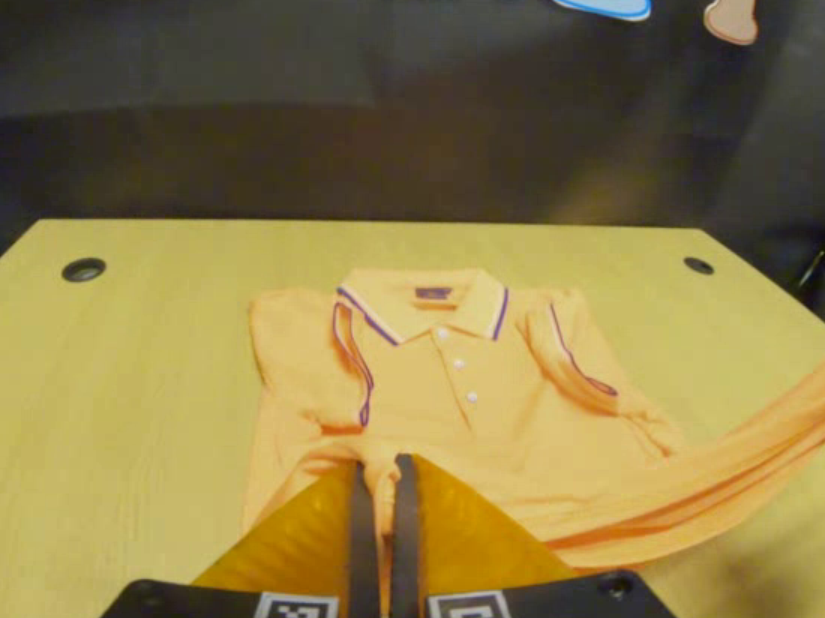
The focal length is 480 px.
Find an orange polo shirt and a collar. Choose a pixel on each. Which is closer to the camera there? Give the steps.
Orange polo shirt: pixel (444, 366), depth ≈ 39.9 cm
Collar: pixel (411, 303), depth ≈ 47.4 cm
Depths: 39.9 < 47.4
Answer: orange polo shirt
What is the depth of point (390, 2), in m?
0.513
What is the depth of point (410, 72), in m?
0.562
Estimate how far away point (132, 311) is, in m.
0.431
